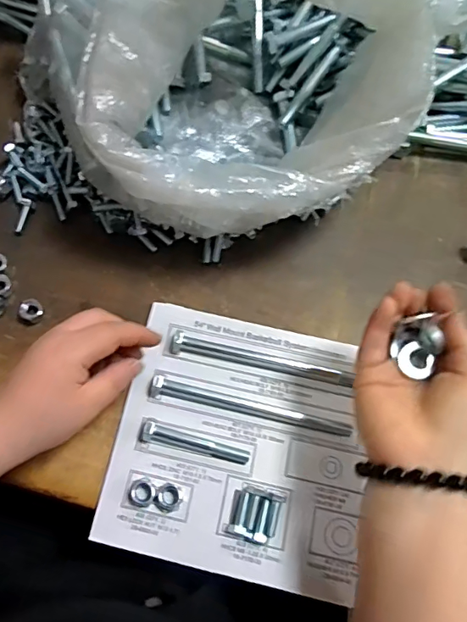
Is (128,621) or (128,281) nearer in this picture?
(128,621)

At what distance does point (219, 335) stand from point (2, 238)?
20.8cm

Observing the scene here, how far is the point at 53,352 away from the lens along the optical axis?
28.8 cm

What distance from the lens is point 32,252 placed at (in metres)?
0.407

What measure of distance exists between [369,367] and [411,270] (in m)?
0.160

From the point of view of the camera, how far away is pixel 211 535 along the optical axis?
0.335 m

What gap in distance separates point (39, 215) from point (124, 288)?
0.351ft

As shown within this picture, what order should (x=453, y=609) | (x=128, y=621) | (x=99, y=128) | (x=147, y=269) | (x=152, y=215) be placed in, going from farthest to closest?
1. (x=147, y=269)
2. (x=152, y=215)
3. (x=99, y=128)
4. (x=128, y=621)
5. (x=453, y=609)

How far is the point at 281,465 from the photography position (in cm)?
36.2

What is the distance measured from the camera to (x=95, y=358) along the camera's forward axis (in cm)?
29.9

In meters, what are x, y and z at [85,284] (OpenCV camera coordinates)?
(-0.126, -0.022, 0.398)

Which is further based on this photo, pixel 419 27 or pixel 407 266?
pixel 407 266

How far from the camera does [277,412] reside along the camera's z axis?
0.379 metres

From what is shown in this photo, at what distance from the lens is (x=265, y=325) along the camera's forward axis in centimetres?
40.7

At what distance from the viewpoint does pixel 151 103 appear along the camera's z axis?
342 mm

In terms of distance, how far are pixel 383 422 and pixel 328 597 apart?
5.44 inches

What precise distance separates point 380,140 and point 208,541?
306 mm

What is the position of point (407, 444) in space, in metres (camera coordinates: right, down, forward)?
(0.095, 0.076, 0.279)

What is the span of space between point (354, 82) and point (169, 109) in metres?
0.137

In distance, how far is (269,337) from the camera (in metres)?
0.404

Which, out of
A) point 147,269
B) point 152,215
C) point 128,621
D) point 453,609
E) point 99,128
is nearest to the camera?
point 453,609

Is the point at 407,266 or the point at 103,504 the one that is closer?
the point at 103,504

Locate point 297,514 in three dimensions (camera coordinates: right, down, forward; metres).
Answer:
(0.045, 0.149, 0.349)
